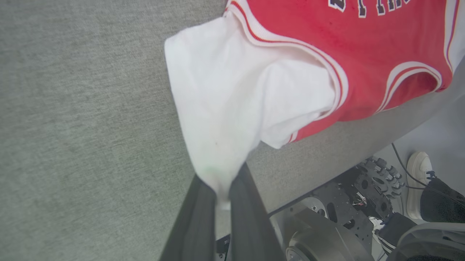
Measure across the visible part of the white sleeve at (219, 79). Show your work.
Physical span: about 11.2 cm
Endpoints: (176, 34), (282, 145)
Span in pixels = sqrt((282 - 176)^2 + (145 - 34)^2) = 153 px
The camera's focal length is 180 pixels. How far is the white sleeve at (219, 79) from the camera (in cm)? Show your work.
Distance from the camera = focal length * physical span / span in pixels = 180 * 11.2 / 153 = 13.2 cm
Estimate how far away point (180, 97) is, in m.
0.121
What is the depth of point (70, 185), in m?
0.112
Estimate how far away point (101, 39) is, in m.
0.112
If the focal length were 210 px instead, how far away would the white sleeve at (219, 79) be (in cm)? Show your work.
Distance from the camera = focal length * physical span / span in pixels = 210 * 11.2 / 153 = 15.4 cm
